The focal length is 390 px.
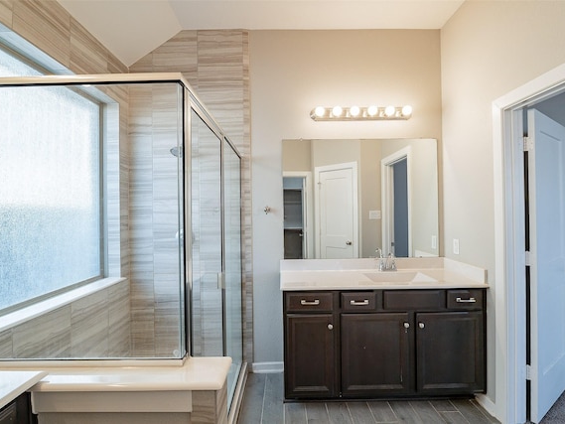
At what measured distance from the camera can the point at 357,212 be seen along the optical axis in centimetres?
321

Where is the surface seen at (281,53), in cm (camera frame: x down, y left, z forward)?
(-132, 1, 321)

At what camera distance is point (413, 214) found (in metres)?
3.17

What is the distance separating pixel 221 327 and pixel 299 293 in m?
0.55

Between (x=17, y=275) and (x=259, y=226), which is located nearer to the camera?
(x=17, y=275)

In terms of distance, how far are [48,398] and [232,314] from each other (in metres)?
1.51

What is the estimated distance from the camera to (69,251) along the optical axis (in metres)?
2.13

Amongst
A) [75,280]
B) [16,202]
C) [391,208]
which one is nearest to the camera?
[16,202]

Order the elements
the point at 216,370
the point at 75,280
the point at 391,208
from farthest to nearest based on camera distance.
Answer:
1. the point at 391,208
2. the point at 75,280
3. the point at 216,370

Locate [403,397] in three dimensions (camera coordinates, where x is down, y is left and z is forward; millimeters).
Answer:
(1267, -828, 2603)

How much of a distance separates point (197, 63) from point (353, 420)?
291 cm

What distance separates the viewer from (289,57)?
3213mm

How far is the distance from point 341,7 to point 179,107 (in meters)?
1.89

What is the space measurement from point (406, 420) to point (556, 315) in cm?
118

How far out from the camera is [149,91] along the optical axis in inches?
68.4

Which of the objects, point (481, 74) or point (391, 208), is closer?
point (481, 74)

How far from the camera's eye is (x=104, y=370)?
1481mm

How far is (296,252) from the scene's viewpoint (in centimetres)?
321

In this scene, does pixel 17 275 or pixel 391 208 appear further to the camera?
pixel 391 208

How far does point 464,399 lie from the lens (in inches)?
103

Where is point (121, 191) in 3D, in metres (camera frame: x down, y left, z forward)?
(-0.12, 0.96, 2.33)

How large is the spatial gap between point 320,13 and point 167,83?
1.89m

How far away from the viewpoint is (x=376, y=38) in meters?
3.20
